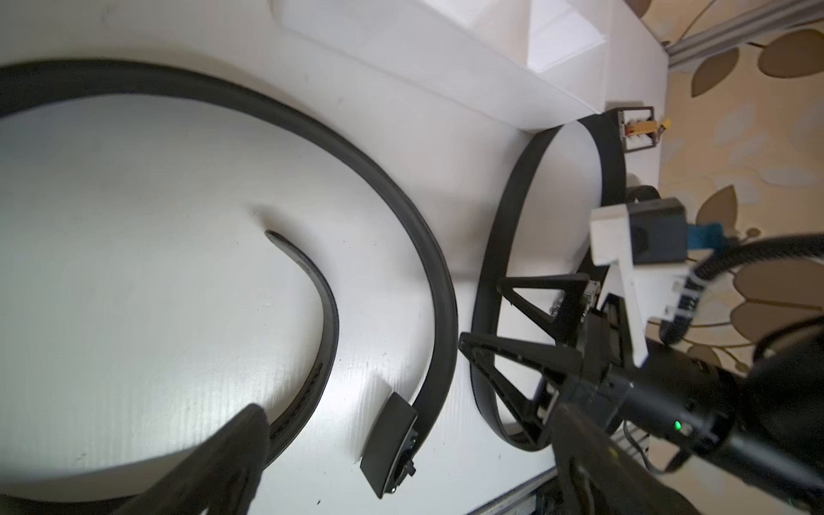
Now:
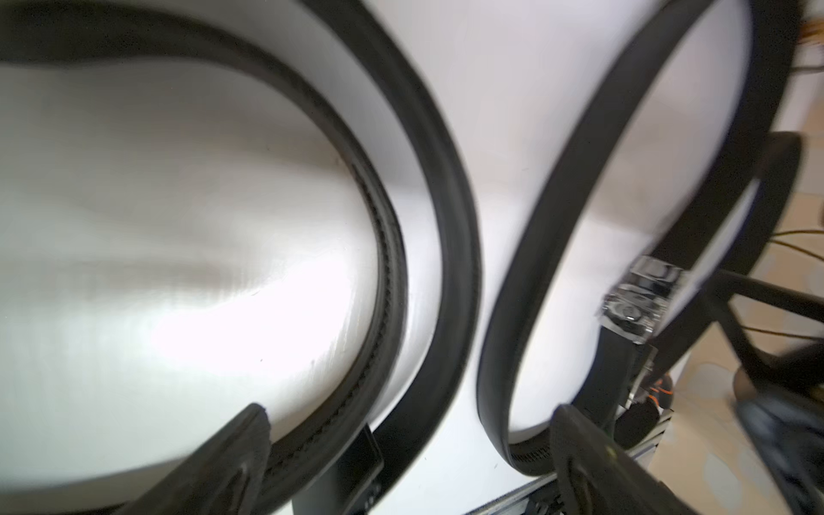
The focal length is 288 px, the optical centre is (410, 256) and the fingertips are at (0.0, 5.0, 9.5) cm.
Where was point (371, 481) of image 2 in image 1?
[411, 429]
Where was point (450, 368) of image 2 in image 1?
[449, 361]
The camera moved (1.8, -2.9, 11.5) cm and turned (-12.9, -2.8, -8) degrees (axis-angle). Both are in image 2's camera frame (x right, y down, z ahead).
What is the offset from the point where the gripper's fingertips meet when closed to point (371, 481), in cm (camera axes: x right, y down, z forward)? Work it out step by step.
In image 1: (411, 429)
Lens distortion: small
Corrected for the turn = (411, 429) rotated by (12.9, 2.8, 8) degrees = (407, 350)
Disparity in y = 350 - 481 = -131 px
Pixels from centre = 350 - 256 = 94 px
Depth = (focal length * move down - pixels from centre * move ahead) / disparity = (288 * (-2.9) - 94 * 11.5) / (-131) = (-835.2 - 1081) / (-131) = -1916.2 / (-131) = 14.6 cm
Right of the camera: about -2.0 cm
Down from the camera: about 10.7 cm
From the fingertips = (right, down, depth) - fingertips = (-2.0, 10.7, 14.6) - (0.0, 5.0, 9.5) = (-2.0, 5.7, 5.1) cm
Between the fingers? no
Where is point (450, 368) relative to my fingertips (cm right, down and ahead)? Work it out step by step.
In image 1: (449, 361)
Lens distortion: small
Corrected for the turn = (449, 361) rotated by (12.9, 2.8, 8) degrees = (451, 298)
Disparity in y = 298 - 368 = -70 px
Pixels from centre = 298 - 256 = 42 px
Depth = (focal length * move down - pixels from centre * move ahead) / disparity = (288 * (-2.9) - 42 * 11.5) / (-70) = (-835.2 - 483) / (-70) = -1318.2 / (-70) = 18.8 cm
Right of the camera: about 2.6 cm
Down from the camera: about 6.9 cm
From the fingertips = (right, down, depth) - fingertips = (2.6, 6.9, 18.8) - (0.0, 5.0, 9.5) = (2.6, 1.9, 9.3) cm
Between the fingers? no
